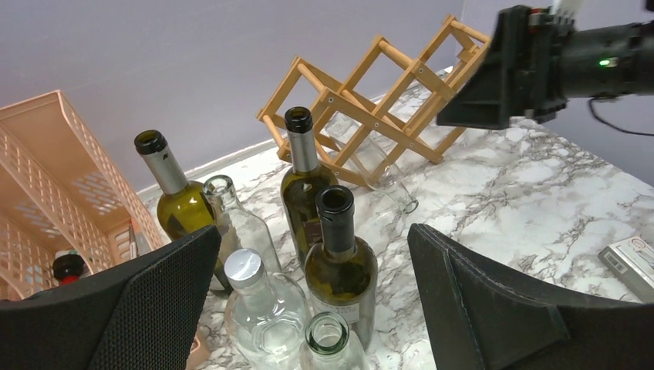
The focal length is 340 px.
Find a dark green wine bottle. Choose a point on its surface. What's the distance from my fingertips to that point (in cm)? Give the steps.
Where the fingertips would meet: pixel (313, 231), depth ≈ 14.9 cm
Dark green wine bottle: pixel (342, 260), depth ≈ 29.9 cm
Ahead = object depth - fingertip depth = 29.9 - 14.9 = 15.0 cm
Right of the fingertips ≈ 1.8 cm
Down from the fingertips ≈ 4.5 cm
Total distance = √(ahead² + right² + down²) = √(15.0² + 1.8² + 4.5²) = 15.8 cm
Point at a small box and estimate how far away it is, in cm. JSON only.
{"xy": [628, 256], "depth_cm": 48.2}
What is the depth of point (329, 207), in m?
0.265
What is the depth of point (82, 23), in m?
0.487
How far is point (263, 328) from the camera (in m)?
0.330
